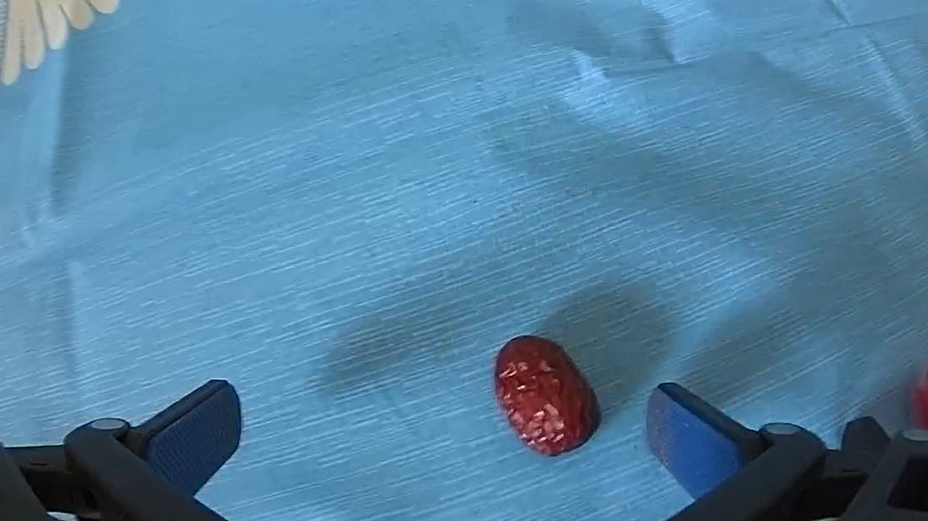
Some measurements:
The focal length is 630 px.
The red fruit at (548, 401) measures 21 mm across.
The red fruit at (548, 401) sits 148 mm from the camera.
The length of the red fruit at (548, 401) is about 31 mm.
